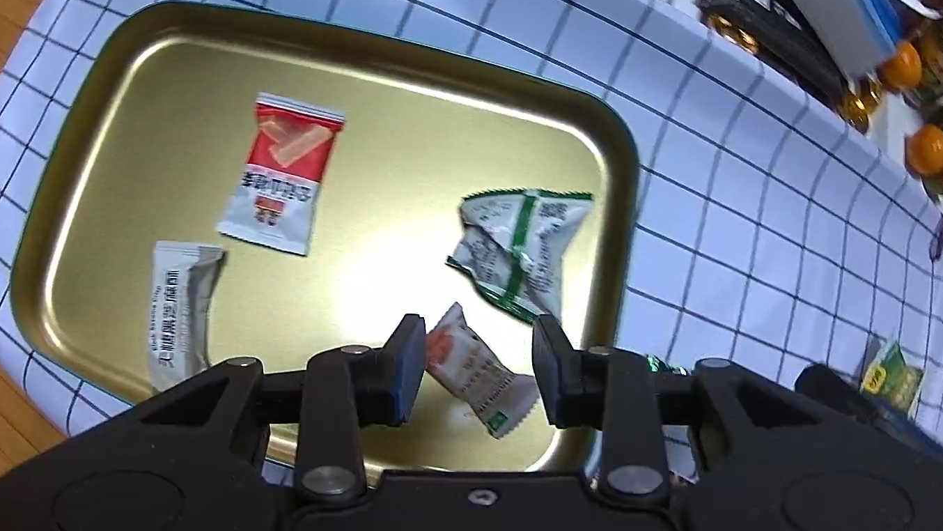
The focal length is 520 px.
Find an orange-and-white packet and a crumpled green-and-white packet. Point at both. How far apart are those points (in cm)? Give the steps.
Orange-and-white packet: at (480, 372), depth ≈ 23.3 cm
Crumpled green-and-white packet: at (521, 250), depth ≈ 23.0 cm
Gap in the image plane ≈ 6.1 cm
Depth gap = 23.3 - 23.0 = 0.3 cm
Straight-line distance = sqrt(gap in the image plane^2 + depth gap^2) = sqrt(6.1^2 + 0.3^2) = 6.1 cm
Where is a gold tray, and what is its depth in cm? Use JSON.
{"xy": [626, 170], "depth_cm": 26.2}
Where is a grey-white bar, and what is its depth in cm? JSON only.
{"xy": [178, 313], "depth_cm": 21.0}
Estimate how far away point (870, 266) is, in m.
0.304
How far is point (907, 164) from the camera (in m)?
0.341
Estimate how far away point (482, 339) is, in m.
0.244
